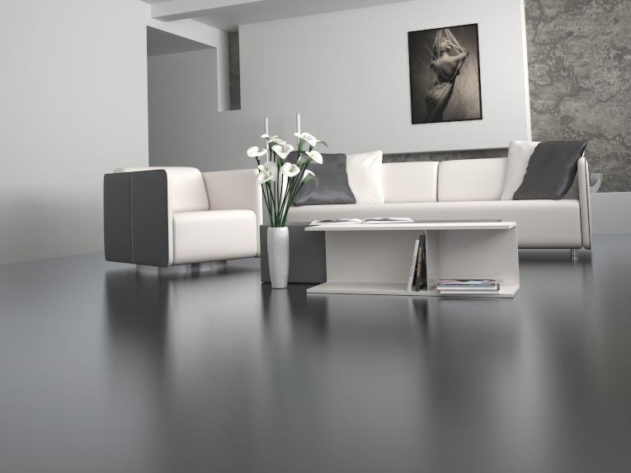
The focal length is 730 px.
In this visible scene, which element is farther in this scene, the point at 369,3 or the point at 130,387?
the point at 369,3

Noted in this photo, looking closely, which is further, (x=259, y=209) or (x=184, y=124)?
(x=184, y=124)

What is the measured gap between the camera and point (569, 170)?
4.94 m

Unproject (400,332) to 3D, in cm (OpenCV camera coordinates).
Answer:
(29, 32, 256)

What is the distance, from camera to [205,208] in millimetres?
5354

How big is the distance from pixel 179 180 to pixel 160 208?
2.46 ft

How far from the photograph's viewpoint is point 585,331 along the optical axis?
2479mm

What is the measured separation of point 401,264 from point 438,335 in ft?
4.06

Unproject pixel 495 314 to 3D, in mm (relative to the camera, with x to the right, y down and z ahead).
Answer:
(686, 292, 2851)

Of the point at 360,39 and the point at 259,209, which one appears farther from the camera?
the point at 360,39

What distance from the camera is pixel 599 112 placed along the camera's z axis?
7.19 meters

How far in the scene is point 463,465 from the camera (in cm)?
135

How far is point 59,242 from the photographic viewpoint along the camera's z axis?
20.5 feet

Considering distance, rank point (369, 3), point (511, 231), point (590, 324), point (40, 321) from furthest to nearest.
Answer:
point (369, 3)
point (511, 231)
point (40, 321)
point (590, 324)

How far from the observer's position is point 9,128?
5682 mm

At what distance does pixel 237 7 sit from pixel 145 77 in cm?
118

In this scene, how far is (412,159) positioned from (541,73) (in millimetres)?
1631

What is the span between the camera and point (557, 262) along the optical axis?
4.61 meters

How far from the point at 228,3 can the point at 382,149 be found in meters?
2.26

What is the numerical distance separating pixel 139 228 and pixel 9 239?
1607 millimetres

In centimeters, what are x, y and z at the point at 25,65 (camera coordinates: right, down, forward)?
(-238, -140, 581)

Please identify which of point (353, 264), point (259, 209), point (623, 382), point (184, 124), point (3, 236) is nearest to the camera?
point (623, 382)

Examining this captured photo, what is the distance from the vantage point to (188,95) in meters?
8.76
